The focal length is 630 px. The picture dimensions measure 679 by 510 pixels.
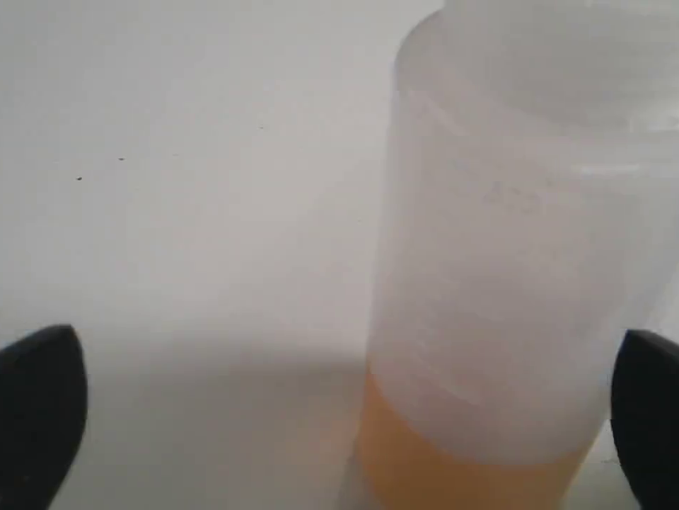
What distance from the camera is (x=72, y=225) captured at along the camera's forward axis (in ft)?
0.90

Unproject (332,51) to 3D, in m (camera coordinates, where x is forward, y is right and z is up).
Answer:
(0.412, -0.004, 0.133)

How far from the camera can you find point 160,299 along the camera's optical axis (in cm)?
25.0

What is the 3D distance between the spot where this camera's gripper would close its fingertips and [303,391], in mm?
109

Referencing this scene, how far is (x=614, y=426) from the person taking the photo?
0.12 m

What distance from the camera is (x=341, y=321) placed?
0.25 metres

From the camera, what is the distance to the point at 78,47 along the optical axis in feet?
1.27

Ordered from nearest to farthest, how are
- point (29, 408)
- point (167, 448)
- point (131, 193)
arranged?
point (29, 408) < point (167, 448) < point (131, 193)

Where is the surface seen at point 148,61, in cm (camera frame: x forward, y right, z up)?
(38.1, -11.5, 11.6)

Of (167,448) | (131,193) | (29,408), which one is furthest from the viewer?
(131,193)

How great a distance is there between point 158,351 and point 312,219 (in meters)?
0.09

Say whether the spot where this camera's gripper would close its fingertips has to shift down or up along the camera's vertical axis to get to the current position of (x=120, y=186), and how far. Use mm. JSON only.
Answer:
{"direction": "up", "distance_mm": 55}

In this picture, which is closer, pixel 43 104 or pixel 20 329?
pixel 20 329

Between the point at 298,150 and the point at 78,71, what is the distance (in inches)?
5.67

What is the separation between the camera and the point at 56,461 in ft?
0.36

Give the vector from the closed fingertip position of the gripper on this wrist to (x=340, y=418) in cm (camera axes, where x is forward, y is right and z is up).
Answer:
(9.9, -0.3, -3.3)

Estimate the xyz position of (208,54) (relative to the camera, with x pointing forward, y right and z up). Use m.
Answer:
(0.395, -0.082, 0.126)

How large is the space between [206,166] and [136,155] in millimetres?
35

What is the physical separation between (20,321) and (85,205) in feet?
0.22

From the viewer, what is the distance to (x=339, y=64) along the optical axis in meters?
0.40

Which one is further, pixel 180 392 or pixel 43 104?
pixel 43 104

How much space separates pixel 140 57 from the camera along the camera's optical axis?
384mm

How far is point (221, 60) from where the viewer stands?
1.281ft

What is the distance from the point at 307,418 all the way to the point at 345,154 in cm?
15.7

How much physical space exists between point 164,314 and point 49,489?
13.8cm

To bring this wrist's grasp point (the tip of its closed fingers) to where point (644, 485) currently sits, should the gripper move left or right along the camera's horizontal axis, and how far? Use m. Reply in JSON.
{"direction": "right", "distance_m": 0.050}
